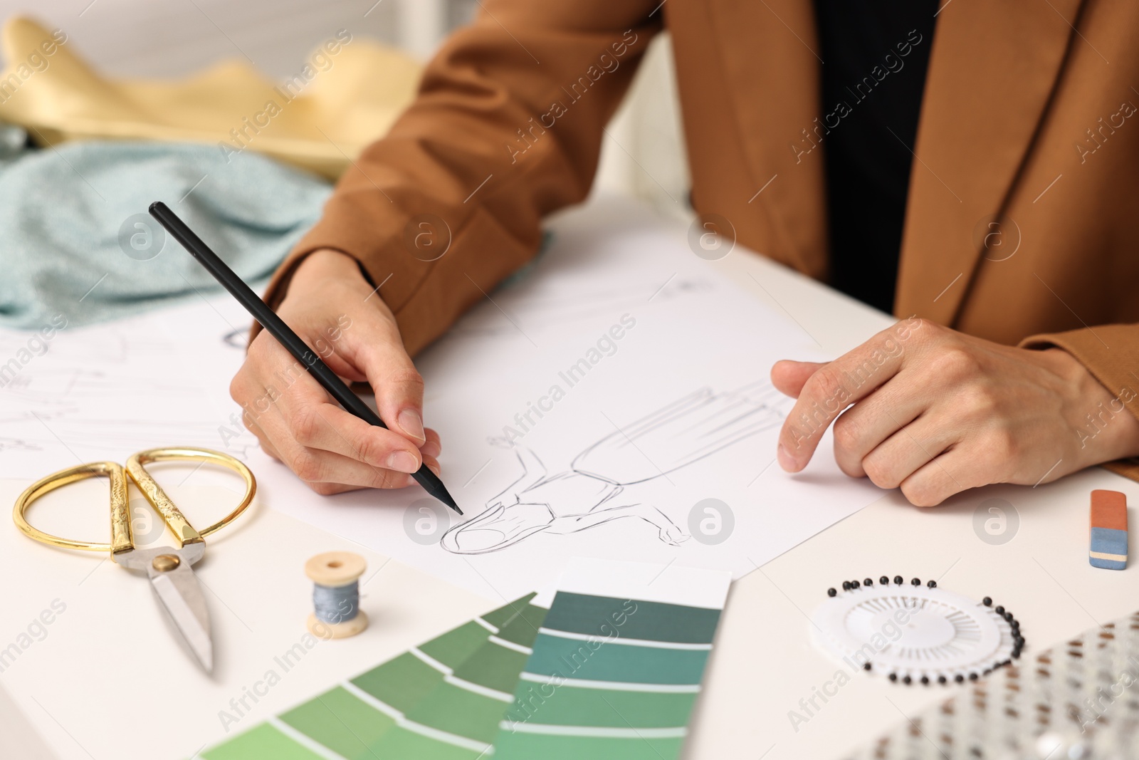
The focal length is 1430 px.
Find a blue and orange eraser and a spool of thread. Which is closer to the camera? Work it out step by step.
Blue and orange eraser: pixel (1108, 530), depth ≈ 49.7 cm
Spool of thread: pixel (336, 594), depth ≈ 44.9 cm
Depths: 44.9 < 49.7
Closer: spool of thread
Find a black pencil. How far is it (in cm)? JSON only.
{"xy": [285, 337], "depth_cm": 53.2}
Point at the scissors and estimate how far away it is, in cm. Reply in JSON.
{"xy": [156, 558], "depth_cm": 47.4}
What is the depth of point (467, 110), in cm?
74.3
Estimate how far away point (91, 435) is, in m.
0.557
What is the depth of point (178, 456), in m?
0.537
